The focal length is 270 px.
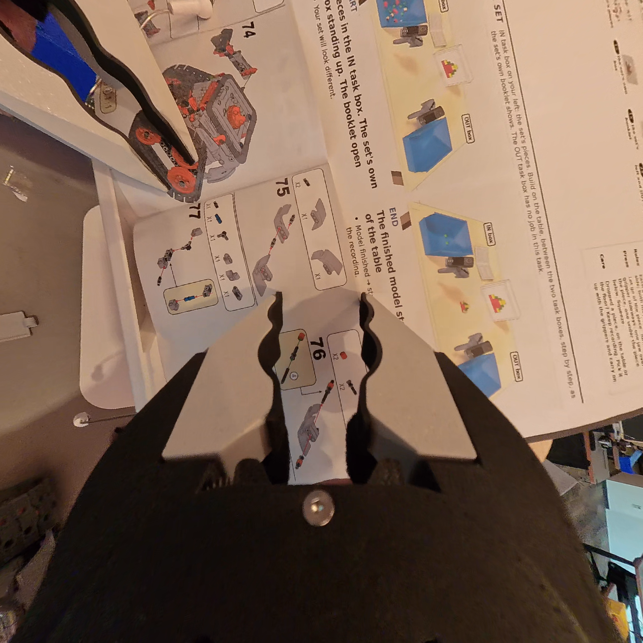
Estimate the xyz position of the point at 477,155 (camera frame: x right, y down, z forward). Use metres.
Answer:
(0.087, -0.092, 0.150)

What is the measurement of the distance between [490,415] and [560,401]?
115 mm

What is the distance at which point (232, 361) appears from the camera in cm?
8.8

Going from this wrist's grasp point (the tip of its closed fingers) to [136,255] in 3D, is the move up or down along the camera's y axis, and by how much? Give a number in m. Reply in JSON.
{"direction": "up", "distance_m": 0.025}

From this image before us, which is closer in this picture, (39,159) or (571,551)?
(571,551)

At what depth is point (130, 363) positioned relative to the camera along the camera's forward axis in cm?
15.7

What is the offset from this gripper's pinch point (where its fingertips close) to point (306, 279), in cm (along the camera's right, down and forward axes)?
(-0.9, -0.9, 0.5)

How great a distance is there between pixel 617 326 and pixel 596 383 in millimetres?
36

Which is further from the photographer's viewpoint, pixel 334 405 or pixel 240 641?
pixel 334 405

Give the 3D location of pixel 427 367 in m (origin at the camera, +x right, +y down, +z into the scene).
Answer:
(0.034, 0.015, 0.087)

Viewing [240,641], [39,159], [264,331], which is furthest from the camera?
[39,159]

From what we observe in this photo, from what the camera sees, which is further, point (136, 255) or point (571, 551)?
point (136, 255)

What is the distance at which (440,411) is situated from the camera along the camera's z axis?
0.07 m

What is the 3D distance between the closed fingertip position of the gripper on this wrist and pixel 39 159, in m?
0.35

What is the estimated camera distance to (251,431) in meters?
0.07

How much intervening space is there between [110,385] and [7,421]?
75 mm

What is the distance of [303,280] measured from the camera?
0.517 feet

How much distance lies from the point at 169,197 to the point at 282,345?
112 mm

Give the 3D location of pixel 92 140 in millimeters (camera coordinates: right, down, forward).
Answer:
(-101, -80, 119)

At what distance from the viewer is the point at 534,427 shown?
14.5cm

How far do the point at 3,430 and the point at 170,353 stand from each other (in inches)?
8.57

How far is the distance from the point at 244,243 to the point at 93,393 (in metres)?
0.25

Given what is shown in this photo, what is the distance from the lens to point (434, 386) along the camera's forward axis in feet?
0.26

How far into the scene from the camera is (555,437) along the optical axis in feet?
0.48

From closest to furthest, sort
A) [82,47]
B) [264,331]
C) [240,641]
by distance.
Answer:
[240,641] → [264,331] → [82,47]

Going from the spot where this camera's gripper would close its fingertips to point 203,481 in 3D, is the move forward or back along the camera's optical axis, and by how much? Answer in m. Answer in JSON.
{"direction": "back", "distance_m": 0.095}

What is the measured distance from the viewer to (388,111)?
15.4cm
